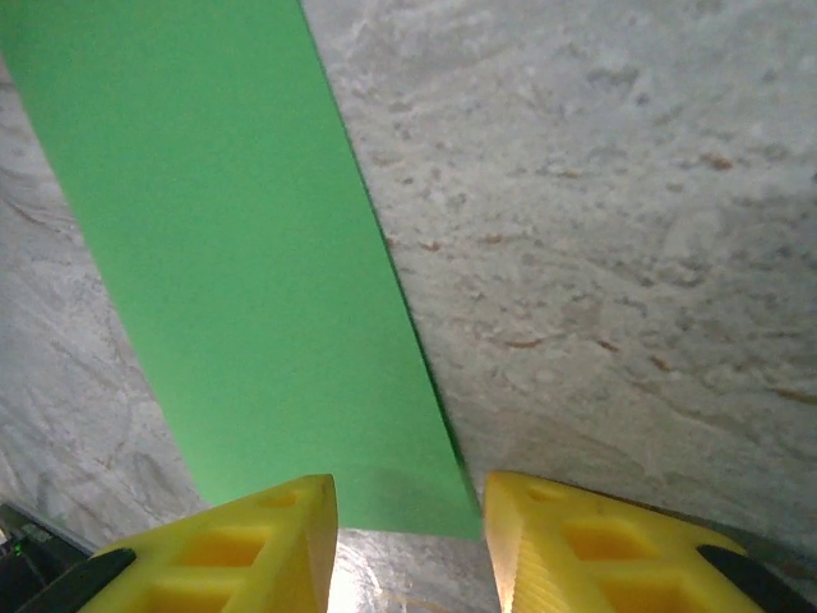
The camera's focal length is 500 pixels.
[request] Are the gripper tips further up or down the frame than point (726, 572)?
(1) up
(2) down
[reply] (1)
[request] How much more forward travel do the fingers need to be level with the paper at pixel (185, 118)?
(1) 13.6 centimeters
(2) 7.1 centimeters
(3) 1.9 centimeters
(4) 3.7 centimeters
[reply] (4)
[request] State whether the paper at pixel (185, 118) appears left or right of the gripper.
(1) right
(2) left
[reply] (2)
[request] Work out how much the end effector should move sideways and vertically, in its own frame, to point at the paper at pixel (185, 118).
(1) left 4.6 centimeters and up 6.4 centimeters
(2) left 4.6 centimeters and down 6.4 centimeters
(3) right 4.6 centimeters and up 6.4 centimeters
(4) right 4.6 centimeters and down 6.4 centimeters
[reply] (1)
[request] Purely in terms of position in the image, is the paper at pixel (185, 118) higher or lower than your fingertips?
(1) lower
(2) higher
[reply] (2)
